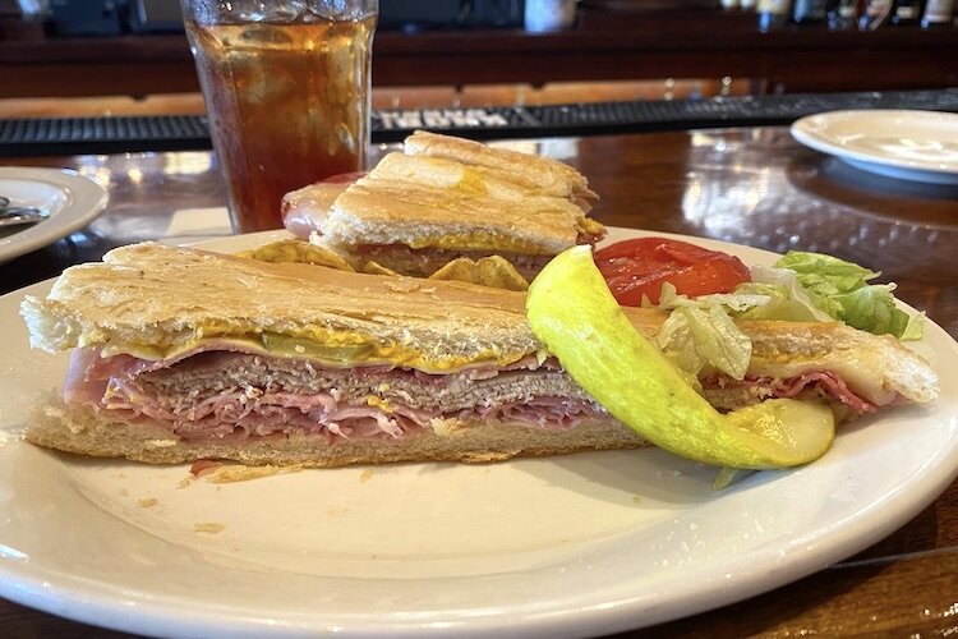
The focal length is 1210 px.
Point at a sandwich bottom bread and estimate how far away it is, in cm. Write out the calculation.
Position in the image: (367, 364)
Edges: (35, 345), (935, 384)
Size in the image = √((935 − 35)² + (384 − 345)²) = 901 px
Real size ≈ 21.2 cm
Distance from the camera = focal length × real size ÷ size in the image = 1210 × 21.2 ÷ 901 = 28.5 cm
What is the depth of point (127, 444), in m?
0.284
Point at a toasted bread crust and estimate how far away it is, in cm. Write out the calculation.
Position in the image: (386, 313)
Edges: (28, 300), (935, 377)
Size in the image = √((935 − 28)² + (377 − 300)²) = 910 px
Real size ≈ 21.2 cm
Distance from the camera = focal length × real size ÷ size in the image = 1210 × 21.2 ÷ 910 = 28.2 cm
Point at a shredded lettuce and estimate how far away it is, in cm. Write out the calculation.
Position in the image: (775, 302)
Edges: (658, 335), (893, 289)
Size in the image = √((893 − 658)² + (335 − 289)²) = 239 px
Real size ≈ 5.9 cm
Distance from the camera = focal length × real size ÷ size in the image = 1210 × 5.9 ÷ 239 = 29.9 cm
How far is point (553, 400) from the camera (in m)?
0.289
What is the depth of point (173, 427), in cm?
28.6
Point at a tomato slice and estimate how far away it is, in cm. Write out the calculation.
Position in the image: (667, 267)
Edges: (595, 263), (747, 271)
Size in the image = √((747 − 595)² + (271 − 263)²) = 152 px
Real size ≈ 4.0 cm
Distance from the camera = focal length × real size ÷ size in the image = 1210 × 4.0 ÷ 152 = 31.8 cm
